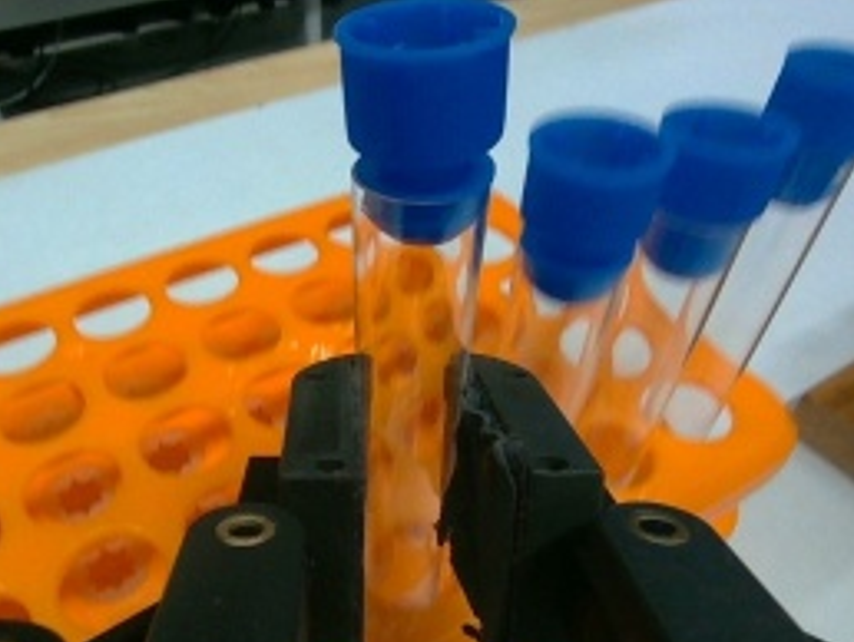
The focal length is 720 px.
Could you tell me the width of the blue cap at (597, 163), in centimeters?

1.4 centimeters.

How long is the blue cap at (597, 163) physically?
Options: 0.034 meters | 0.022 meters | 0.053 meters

0.022 meters

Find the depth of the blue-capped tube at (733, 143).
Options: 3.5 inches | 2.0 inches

3.5 inches

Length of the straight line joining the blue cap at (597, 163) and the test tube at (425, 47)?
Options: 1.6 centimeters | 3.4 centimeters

3.4 centimeters

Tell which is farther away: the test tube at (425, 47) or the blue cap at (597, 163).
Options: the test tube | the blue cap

the blue cap

